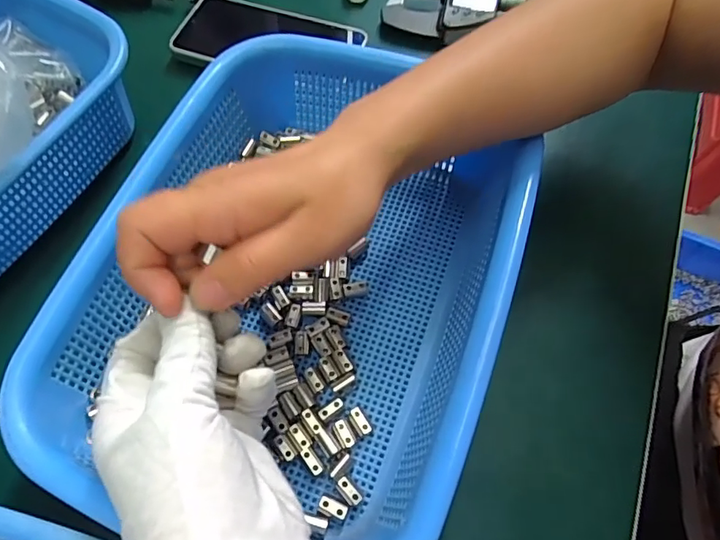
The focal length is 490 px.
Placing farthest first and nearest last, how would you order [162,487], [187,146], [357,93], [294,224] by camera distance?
[357,93], [187,146], [294,224], [162,487]

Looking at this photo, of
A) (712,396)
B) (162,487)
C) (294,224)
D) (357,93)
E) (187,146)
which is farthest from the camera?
(357,93)

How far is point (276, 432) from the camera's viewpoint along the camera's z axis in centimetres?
25.9

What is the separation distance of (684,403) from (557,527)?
151 mm

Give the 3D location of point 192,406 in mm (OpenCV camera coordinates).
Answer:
(-56, 45, 156)

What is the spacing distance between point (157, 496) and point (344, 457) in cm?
13.1

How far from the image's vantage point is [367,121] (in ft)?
0.72

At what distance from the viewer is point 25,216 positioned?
0.30m

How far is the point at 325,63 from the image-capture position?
315 mm

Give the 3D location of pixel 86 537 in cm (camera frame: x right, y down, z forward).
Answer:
(-10.9, 10.7, 18.3)

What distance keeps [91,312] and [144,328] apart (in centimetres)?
6.5

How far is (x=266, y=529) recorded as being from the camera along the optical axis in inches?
5.87

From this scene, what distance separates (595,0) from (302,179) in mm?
179

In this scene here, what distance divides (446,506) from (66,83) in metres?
0.39

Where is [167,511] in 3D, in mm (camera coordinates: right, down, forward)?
(-57, 71, 137)

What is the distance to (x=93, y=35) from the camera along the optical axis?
0.33 metres

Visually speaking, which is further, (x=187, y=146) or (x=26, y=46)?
(x=26, y=46)

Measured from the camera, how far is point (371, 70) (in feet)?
1.02

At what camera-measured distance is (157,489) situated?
14.0 cm

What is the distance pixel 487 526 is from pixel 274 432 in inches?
4.70

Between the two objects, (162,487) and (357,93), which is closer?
(162,487)

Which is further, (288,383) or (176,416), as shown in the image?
(288,383)

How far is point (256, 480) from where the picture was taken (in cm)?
16.0
